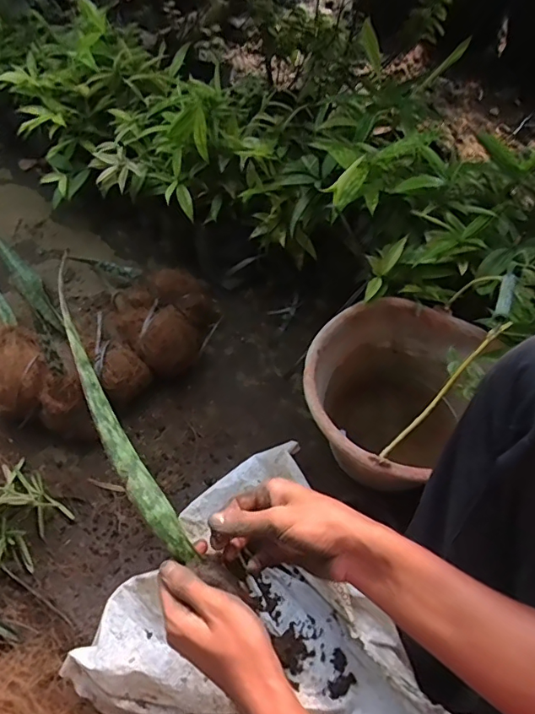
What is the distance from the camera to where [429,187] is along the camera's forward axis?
0.71 meters

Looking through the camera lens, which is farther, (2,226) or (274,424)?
(2,226)

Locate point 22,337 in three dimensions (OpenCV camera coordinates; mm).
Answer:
(-420, -34, 838)

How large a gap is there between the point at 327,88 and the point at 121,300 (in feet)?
1.72

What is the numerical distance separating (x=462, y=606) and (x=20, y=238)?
1052 mm

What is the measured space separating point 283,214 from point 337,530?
0.60m

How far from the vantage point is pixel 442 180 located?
691 mm

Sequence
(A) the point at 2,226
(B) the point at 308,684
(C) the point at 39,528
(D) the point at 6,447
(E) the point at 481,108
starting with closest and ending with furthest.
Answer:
(B) the point at 308,684 < (C) the point at 39,528 < (D) the point at 6,447 < (A) the point at 2,226 < (E) the point at 481,108

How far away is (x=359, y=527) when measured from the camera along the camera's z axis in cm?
38.4

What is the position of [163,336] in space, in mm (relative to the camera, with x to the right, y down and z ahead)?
(-172, -34, 805)

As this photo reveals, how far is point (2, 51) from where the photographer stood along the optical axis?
3.676ft

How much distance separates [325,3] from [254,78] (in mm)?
456

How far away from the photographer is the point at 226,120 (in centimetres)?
82.6

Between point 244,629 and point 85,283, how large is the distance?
0.77 m

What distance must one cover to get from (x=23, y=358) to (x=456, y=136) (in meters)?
1.18

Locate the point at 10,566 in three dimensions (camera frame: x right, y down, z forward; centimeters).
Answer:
(-36.9, 30.1, 70.2)

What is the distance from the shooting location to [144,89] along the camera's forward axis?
39.52 inches

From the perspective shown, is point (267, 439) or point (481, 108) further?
point (481, 108)

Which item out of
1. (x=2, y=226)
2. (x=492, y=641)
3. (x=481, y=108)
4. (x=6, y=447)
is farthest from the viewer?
(x=481, y=108)

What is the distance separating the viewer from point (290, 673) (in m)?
0.63

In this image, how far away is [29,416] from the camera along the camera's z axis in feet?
2.55

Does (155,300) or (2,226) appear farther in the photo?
(2,226)

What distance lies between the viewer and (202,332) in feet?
2.99
